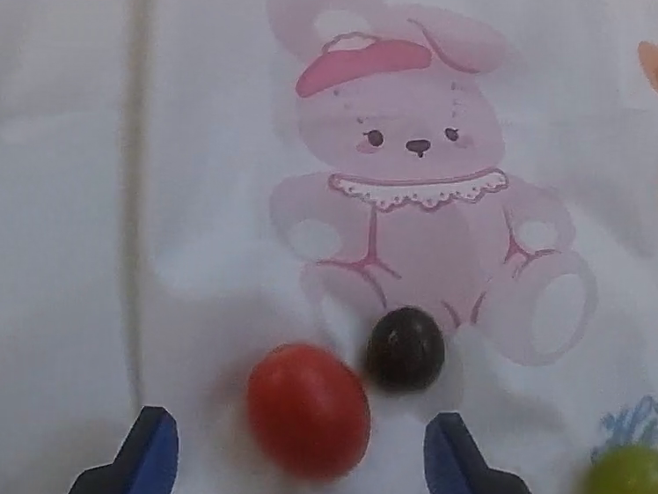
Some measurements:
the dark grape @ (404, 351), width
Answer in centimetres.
2.4
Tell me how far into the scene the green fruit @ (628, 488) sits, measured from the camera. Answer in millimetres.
138
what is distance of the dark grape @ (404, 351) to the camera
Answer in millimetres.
155
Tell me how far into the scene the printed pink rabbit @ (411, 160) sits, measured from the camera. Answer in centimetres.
17.8
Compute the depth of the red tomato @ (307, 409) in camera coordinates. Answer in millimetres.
131
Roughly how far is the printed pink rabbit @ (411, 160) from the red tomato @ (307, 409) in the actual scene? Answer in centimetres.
9.3
